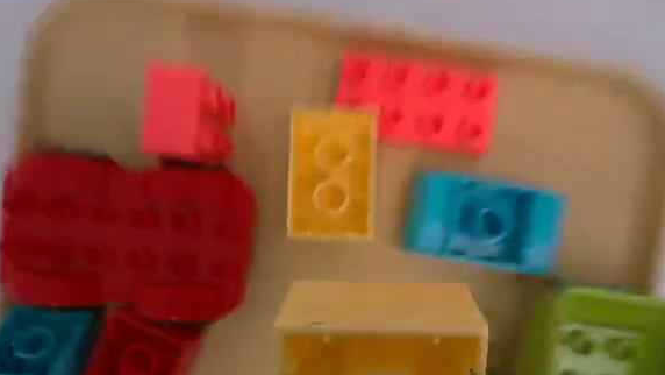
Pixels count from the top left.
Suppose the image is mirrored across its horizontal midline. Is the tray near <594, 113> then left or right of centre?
right
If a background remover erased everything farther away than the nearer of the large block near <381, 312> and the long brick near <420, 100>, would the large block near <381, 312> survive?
yes
